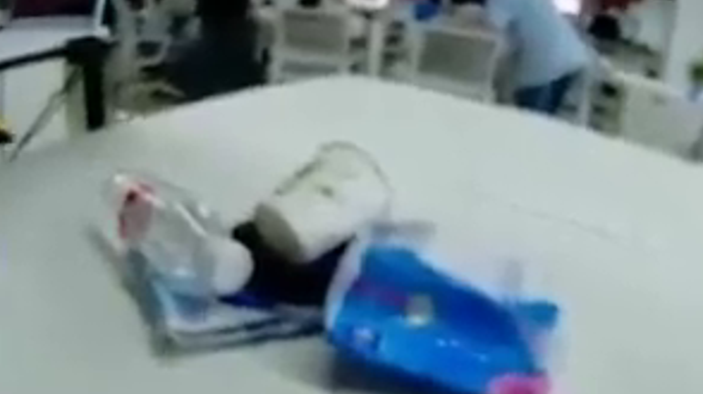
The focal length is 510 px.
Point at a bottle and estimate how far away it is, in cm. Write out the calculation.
Pixel: (182, 239)
Edge pixels: (149, 264), (202, 205)
Apparent span = √((202 - 149)² + (264 - 205)²) = 79 px
Actual span ≈ 5.4 cm
Distance from the camera = focal length · actual span / apparent span = 510 · 5.4 / 79 = 34.9 cm
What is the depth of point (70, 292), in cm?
32.4
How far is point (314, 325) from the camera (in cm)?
31.5
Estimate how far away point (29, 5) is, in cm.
68.2
